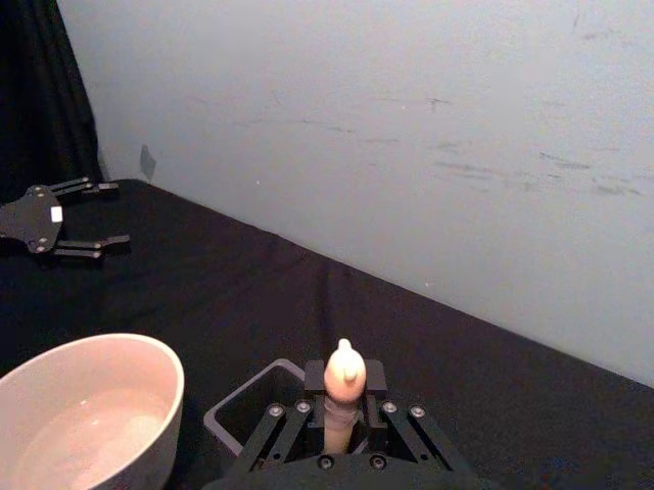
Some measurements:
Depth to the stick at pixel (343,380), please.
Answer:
Approximately 14.3 cm.
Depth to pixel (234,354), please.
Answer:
Approximately 39.4 cm.
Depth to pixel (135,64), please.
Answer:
Approximately 69.4 cm.
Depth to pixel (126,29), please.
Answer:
Approximately 67.2 cm.
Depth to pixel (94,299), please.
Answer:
Approximately 47.3 cm.
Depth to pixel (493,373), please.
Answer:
Approximately 36.6 cm.
